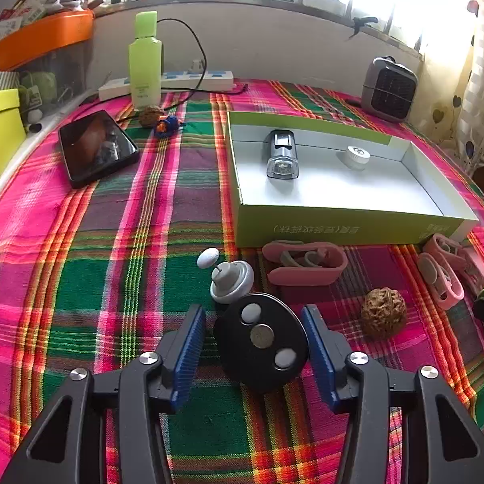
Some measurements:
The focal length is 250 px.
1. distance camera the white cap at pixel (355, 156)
225 mm.
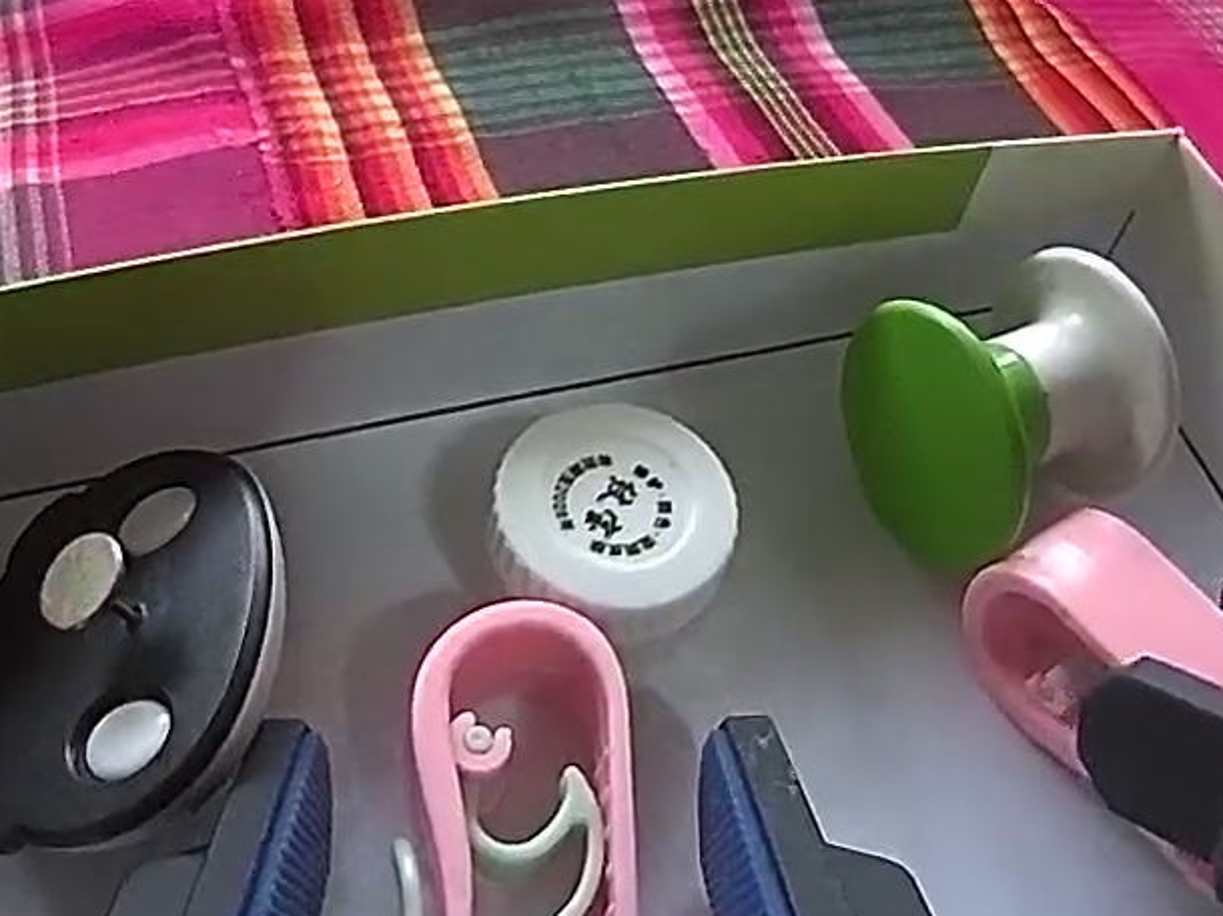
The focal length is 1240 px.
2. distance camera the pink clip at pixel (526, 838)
115 mm.
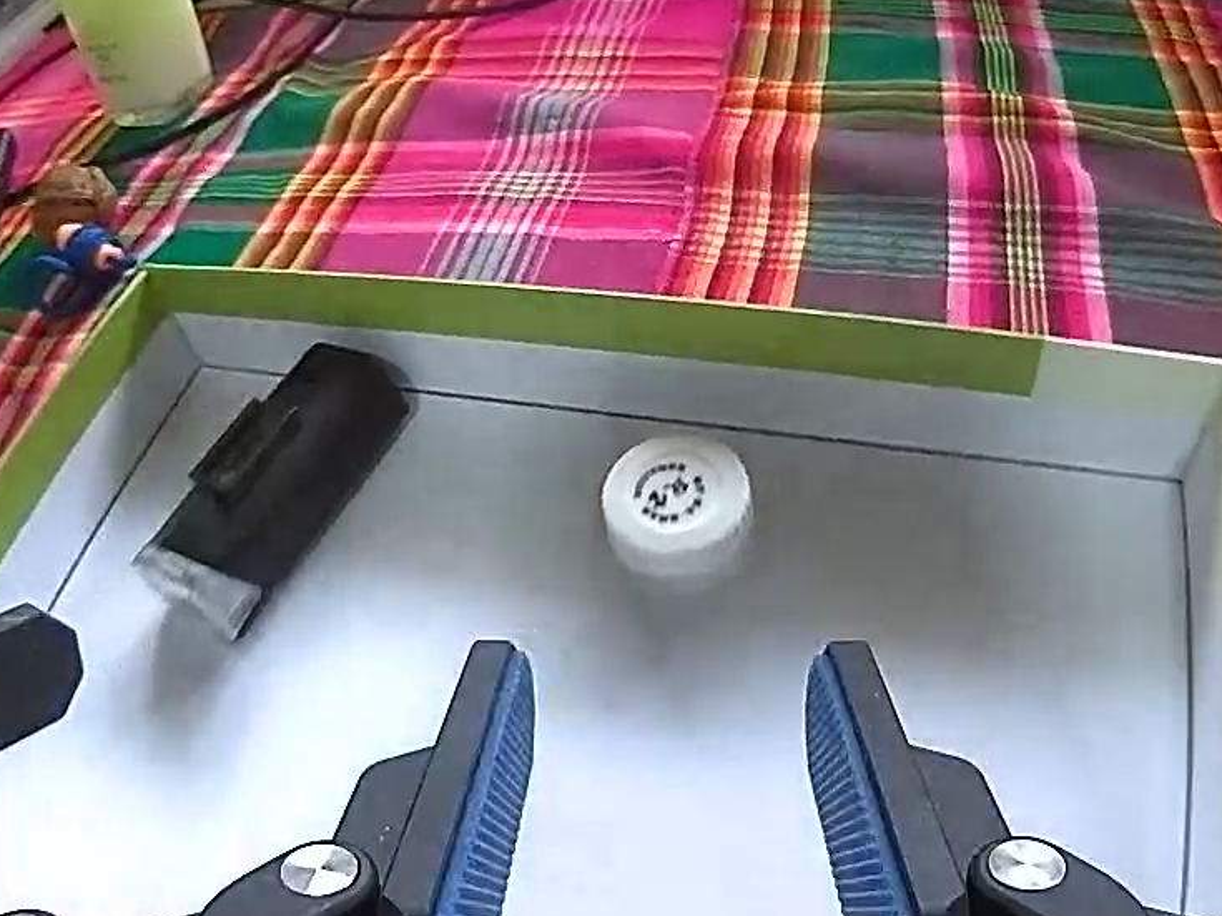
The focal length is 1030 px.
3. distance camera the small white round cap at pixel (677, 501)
180 mm.
